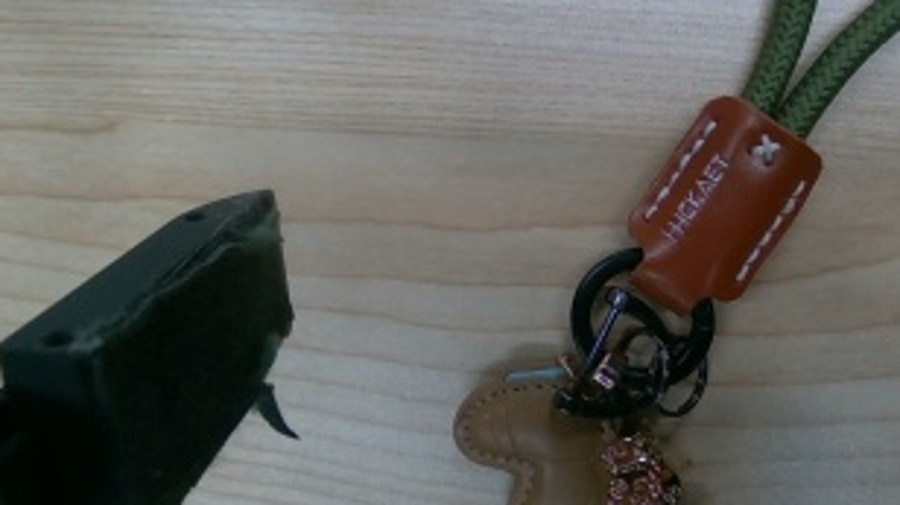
**Question:** Would the centre of the photo get closer to the tan leather charm at (711, 217) if the tan leather charm at (711, 217) were nudged slightly leftward?
**Answer:** Yes

**Question:** Cutting a strip off one side of this photo to lose the keychain at (556, 424) but keep the tan leather charm at (711, 217), which side should I cut, right or left?
**Answer:** Left

**Question:** A horizontal line sweeps down the photo from the top edge. Which of the tan leather charm at (711, 217) or the keychain at (556, 424) does it touch first?
**Answer:** The tan leather charm

